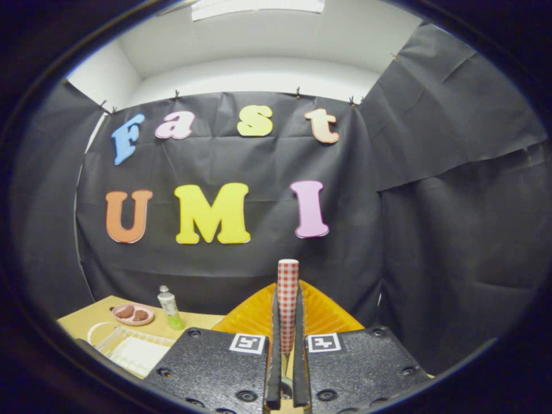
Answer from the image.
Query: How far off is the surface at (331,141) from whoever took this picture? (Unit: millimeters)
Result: 942 millimeters
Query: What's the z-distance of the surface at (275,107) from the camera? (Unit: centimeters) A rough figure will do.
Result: 94 centimeters
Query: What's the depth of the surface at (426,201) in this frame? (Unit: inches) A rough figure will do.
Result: 22 inches
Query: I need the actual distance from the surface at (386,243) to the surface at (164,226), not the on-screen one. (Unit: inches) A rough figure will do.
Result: 44 inches
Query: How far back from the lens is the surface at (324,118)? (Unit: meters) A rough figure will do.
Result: 0.96 meters
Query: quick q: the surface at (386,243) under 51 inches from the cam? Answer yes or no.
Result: yes
